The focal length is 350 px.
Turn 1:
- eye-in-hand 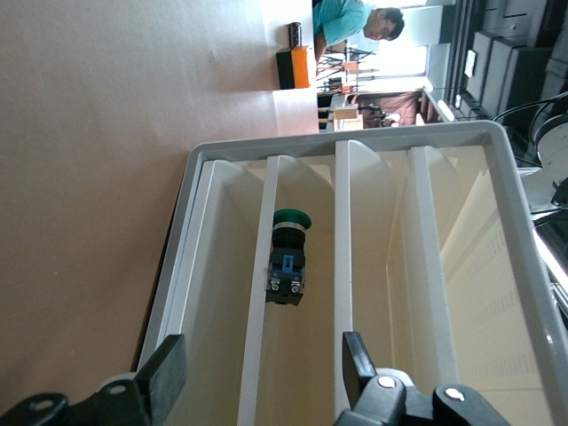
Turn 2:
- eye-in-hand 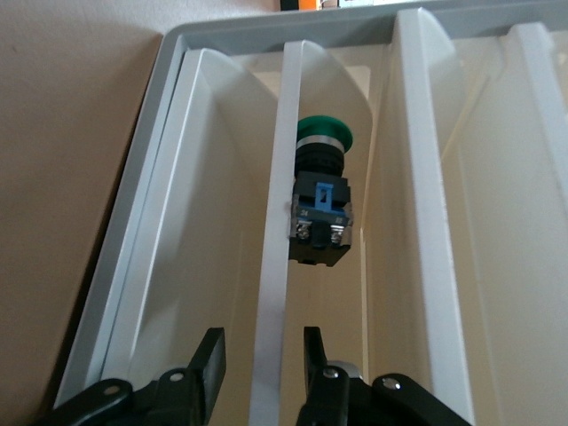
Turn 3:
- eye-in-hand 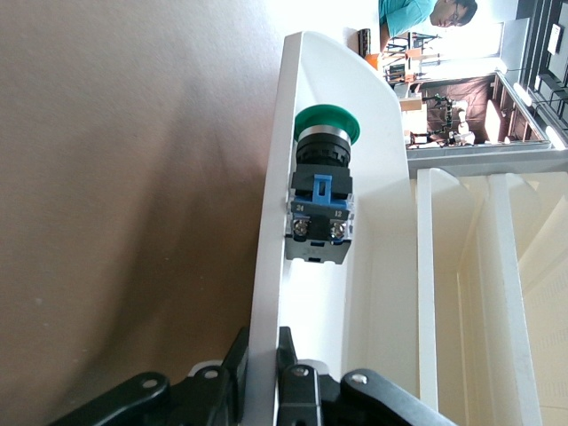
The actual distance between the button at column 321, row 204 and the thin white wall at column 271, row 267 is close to 0.038 meters.
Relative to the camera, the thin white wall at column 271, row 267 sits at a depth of 0.153 meters.
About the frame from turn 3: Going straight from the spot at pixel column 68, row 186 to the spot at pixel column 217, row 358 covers 0.175 meters.
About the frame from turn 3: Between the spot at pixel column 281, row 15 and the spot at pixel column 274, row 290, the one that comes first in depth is the spot at pixel column 274, row 290.
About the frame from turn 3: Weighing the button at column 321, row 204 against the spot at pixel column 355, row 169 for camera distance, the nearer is the button at column 321, row 204.
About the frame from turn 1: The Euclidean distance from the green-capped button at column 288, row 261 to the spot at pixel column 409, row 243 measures 0.125 meters.
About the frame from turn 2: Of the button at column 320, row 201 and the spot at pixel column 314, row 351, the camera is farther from the button at column 320, row 201.
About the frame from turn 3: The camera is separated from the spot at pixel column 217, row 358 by 0.268 meters.
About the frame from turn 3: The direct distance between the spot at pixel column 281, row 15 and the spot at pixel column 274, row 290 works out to 0.351 meters.
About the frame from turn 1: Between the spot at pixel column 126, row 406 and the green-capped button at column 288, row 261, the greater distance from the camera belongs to the green-capped button at column 288, row 261.
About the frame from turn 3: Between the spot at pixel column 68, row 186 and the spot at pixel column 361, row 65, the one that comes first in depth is the spot at pixel column 68, row 186.
